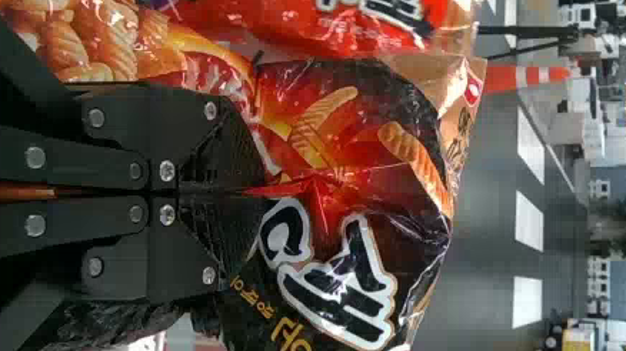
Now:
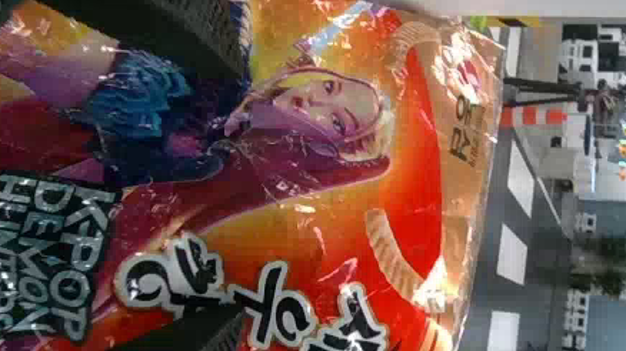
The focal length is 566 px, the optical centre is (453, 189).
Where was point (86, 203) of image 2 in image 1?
out of view
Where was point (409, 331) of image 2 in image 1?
out of view
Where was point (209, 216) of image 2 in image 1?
out of view
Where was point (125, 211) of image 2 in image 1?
out of view
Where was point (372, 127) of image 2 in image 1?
out of view
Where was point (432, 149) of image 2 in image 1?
out of view
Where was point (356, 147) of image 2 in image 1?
out of view
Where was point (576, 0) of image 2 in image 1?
out of view
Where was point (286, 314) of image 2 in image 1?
out of view
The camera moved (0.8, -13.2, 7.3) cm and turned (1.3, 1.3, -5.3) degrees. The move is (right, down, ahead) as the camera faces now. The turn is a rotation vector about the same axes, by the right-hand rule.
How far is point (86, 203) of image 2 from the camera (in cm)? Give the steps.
Same point in image 1: out of view, so can't triangulate
Depth ~ 16.2 cm
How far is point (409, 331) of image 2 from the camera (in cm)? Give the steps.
Same point in image 1: out of view, so can't triangulate
Depth ~ 19.1 cm
